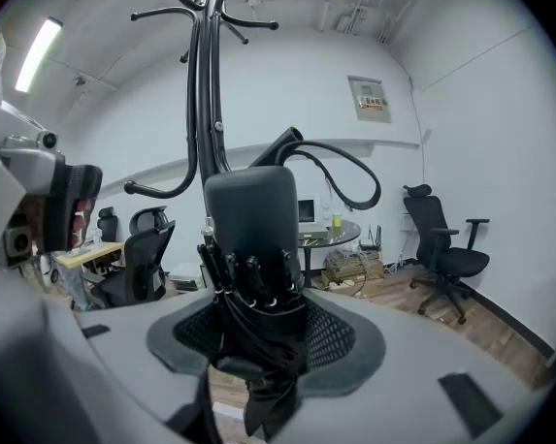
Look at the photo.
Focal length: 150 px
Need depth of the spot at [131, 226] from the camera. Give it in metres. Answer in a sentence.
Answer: The estimated depth of the spot at [131, 226] from the camera is 0.61 m.
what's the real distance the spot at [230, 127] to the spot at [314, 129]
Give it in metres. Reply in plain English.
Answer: Straight-line distance, the spot at [230, 127] to the spot at [314, 129]: 0.82 m.
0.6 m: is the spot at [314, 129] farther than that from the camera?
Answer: yes
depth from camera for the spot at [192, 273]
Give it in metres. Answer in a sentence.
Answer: Relative to the camera, the spot at [192, 273] sits at a depth of 1.36 m.
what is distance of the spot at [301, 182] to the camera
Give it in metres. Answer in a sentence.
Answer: From the viewpoint of this photo, the spot at [301, 182] is 1.46 m away.
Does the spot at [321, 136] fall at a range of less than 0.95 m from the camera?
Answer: no
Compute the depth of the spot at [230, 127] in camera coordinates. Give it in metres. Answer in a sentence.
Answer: The spot at [230, 127] sits 1.24 m from the camera.
